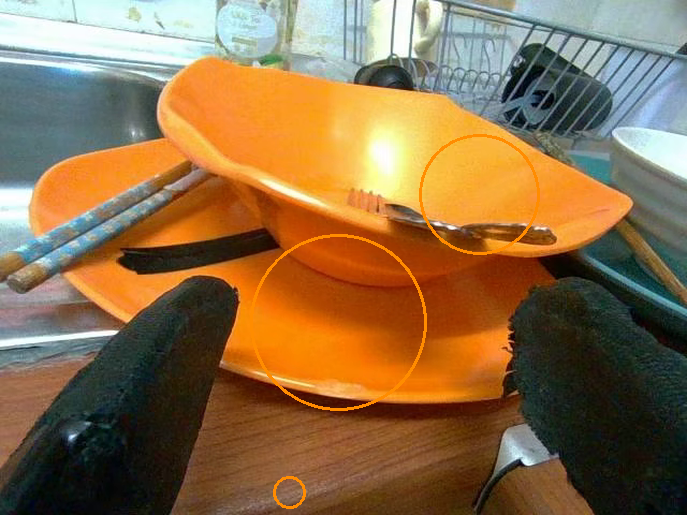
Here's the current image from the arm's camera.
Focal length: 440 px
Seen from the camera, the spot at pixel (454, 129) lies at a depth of 257 millimetres.
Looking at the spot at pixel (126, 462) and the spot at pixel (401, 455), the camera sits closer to the spot at pixel (126, 462).
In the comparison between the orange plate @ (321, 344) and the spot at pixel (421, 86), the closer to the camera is the orange plate @ (321, 344).
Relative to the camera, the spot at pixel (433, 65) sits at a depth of 497 millimetres.
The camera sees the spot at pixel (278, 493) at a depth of 115 millimetres.
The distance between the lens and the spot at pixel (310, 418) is 135 millimetres.
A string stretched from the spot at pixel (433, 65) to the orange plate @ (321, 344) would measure 443 millimetres.
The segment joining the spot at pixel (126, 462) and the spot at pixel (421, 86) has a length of 519 millimetres.
